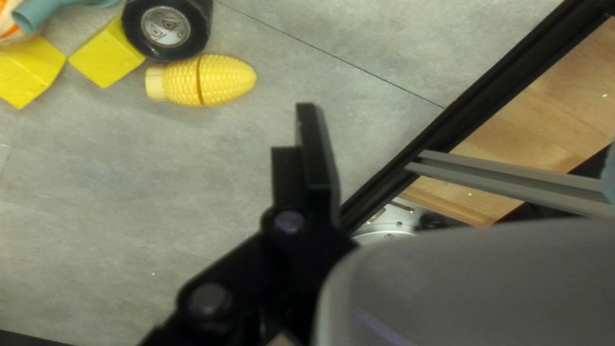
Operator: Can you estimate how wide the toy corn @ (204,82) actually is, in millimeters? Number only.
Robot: 37
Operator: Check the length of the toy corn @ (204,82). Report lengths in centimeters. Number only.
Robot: 8.0
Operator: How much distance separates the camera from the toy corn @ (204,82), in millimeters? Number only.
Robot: 367
